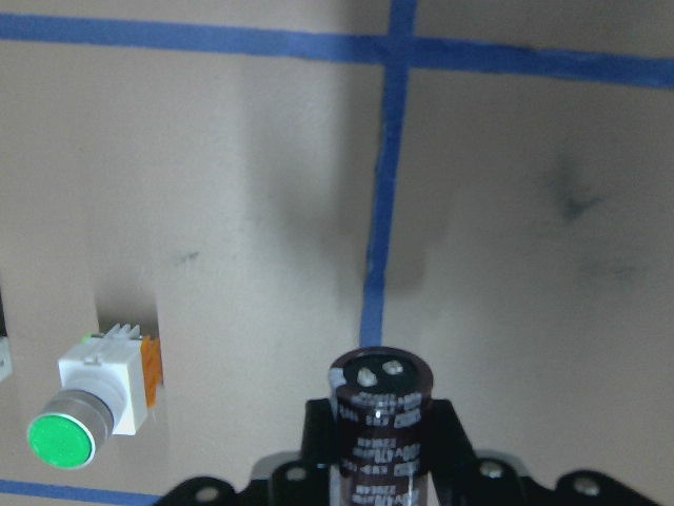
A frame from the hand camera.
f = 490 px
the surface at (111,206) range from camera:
21.8 cm
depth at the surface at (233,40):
19.2 cm
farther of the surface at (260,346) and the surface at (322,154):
The surface at (260,346)
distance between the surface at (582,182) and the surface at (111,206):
20.4 cm
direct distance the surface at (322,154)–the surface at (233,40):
5.6 cm
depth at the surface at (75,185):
21.6 cm
